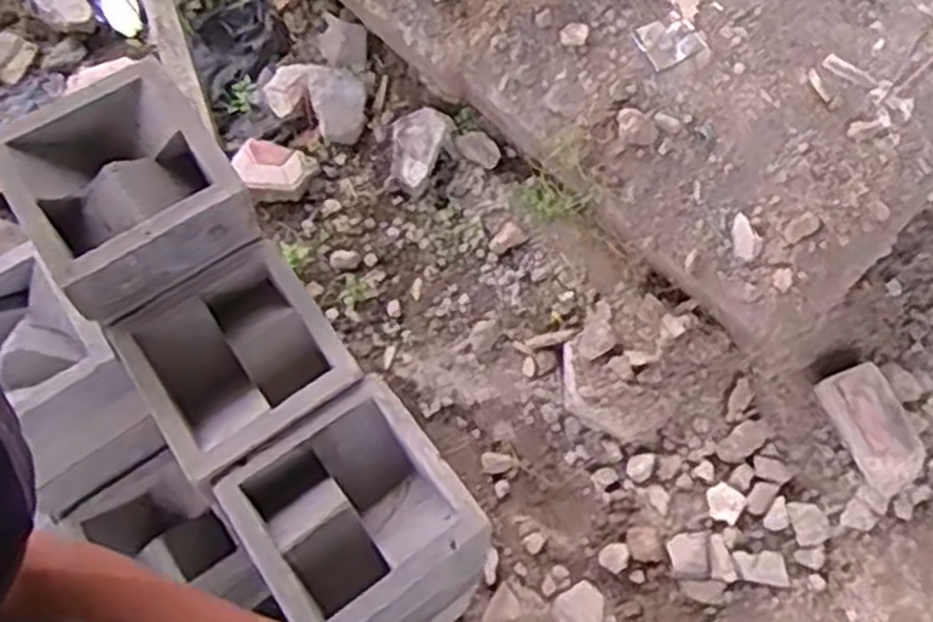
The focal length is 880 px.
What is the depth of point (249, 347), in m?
0.90
